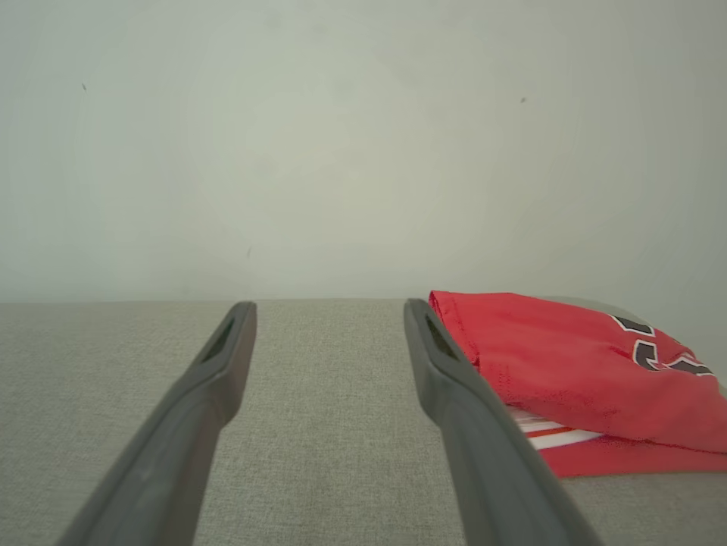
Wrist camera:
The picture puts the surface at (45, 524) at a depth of 18.3 centimeters.
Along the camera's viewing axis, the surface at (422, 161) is 50.5 centimeters out.
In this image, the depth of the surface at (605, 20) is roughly 44.1 centimeters.
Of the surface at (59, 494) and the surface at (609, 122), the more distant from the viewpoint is the surface at (609, 122).
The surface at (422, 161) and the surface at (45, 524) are 50.3 centimeters apart.
